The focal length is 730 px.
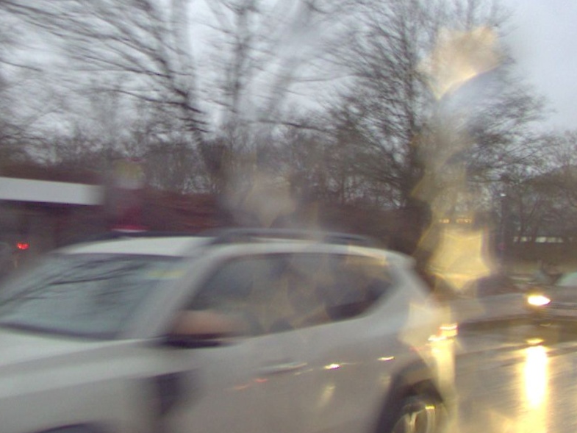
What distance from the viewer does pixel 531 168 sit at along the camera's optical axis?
32.8 meters

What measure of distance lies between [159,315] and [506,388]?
6.67 meters

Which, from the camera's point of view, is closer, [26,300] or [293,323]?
[293,323]

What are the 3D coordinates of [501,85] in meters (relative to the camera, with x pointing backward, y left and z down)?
(-29.51, -7.59, -4.61)

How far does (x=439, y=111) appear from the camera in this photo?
108ft

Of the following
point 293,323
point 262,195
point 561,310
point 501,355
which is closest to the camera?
point 293,323

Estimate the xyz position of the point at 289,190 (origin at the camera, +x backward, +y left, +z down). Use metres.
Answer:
(-22.13, 0.06, -0.71)

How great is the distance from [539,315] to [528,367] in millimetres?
7038

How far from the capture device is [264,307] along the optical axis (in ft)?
13.1

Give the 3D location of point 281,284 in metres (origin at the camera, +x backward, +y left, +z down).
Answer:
(-3.91, 0.05, 0.34)

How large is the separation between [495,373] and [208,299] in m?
7.71

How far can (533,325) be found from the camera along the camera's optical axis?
58.1 ft

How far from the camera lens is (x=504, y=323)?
62.9 ft

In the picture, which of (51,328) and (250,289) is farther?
(250,289)

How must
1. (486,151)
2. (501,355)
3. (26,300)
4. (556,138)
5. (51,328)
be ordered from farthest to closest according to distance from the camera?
(556,138) → (486,151) → (501,355) → (26,300) → (51,328)

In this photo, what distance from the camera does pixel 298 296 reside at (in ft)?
13.3

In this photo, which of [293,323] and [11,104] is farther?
[11,104]

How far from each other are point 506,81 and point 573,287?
13.3 meters

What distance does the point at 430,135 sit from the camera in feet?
99.4

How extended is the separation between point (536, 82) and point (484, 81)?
4.80m

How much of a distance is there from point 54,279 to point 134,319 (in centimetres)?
143

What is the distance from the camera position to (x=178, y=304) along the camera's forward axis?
10.4ft

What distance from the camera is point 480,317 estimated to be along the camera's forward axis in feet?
60.5
